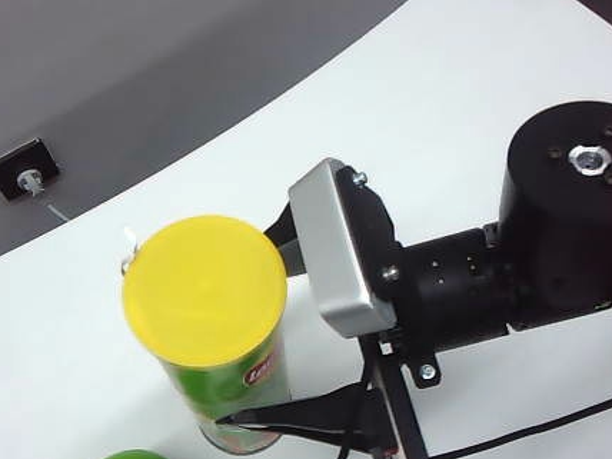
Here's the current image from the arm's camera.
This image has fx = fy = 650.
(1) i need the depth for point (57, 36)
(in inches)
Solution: I'd say 31.8 in.
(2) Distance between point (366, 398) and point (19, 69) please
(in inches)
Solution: Roughly 27.3 in.
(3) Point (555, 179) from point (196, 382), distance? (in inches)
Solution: It comes to 6.6 in.
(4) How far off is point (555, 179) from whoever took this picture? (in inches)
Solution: Roughly 9.9 in from the viewpoint.
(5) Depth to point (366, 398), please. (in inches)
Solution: About 11.9 in.
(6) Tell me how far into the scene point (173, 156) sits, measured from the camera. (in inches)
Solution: Around 44.2 in.
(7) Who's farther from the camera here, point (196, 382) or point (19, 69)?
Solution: Probably point (19, 69).
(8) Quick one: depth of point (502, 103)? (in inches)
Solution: Point (502, 103) sits about 23.1 in away.
